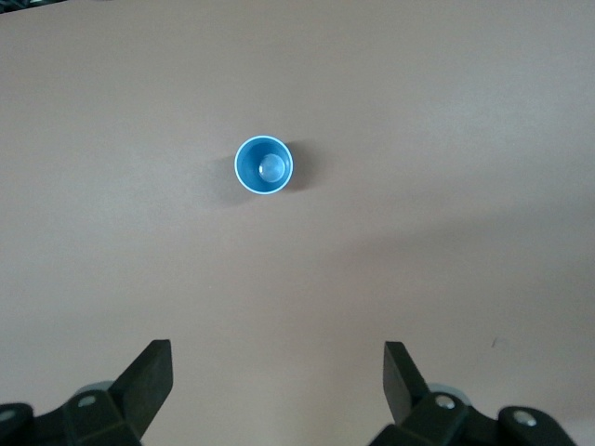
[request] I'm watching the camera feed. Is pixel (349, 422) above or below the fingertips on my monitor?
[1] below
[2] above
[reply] 1
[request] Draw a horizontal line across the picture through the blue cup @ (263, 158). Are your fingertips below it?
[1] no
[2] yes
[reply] 2
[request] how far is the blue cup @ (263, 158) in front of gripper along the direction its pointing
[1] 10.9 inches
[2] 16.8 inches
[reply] 2
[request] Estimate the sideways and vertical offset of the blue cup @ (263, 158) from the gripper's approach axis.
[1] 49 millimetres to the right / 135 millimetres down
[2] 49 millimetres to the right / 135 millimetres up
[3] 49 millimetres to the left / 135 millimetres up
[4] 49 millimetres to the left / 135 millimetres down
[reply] 3
